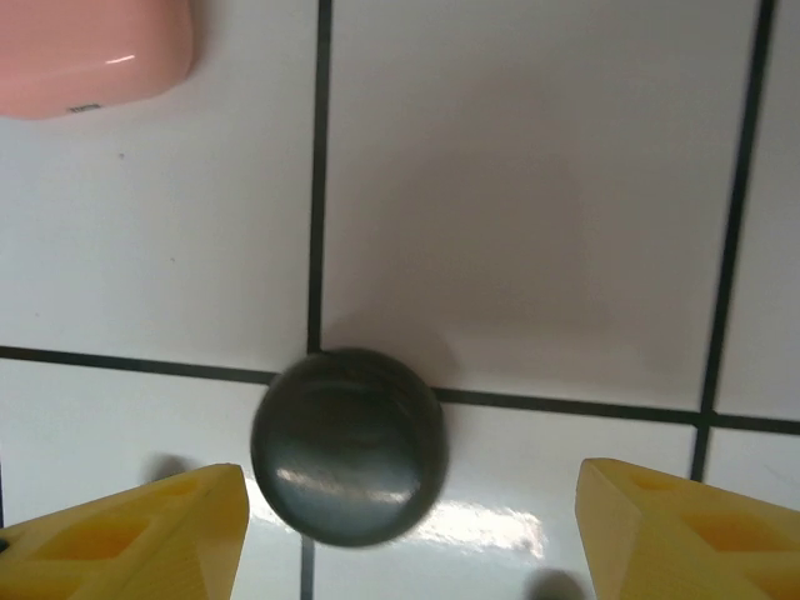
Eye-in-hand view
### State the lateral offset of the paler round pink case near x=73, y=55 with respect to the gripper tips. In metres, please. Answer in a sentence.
Measured left/right from the fingertips, the paler round pink case near x=73, y=55 sits 0.076 metres left.

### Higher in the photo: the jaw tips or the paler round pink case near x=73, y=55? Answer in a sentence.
The paler round pink case near x=73, y=55 is higher in the photo.

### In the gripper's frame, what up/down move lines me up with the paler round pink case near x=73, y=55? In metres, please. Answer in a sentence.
The TCP, moving up or down in the gripper frame to center on the paler round pink case near x=73, y=55, needs to go 0.073 metres up.

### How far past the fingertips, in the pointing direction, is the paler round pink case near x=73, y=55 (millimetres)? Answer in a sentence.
Along the tool axis, the paler round pink case near x=73, y=55 sits beyond the tool tip by 56 millimetres.

